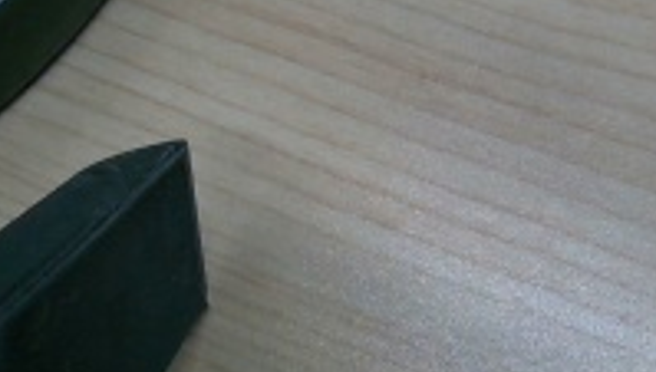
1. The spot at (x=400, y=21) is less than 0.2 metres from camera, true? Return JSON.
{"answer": true}
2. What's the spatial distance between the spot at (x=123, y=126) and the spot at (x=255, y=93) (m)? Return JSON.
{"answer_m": 0.022}
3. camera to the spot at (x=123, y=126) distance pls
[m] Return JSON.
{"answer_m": 0.126}
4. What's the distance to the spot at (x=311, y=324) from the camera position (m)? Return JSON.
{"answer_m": 0.109}
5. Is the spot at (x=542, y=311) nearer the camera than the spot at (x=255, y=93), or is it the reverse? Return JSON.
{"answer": "spot at (x=542, y=311)"}
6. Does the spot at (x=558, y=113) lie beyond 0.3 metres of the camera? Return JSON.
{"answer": false}
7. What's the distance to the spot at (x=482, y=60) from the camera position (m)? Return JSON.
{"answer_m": 0.119}
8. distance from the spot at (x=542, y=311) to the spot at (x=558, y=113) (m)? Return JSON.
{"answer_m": 0.033}
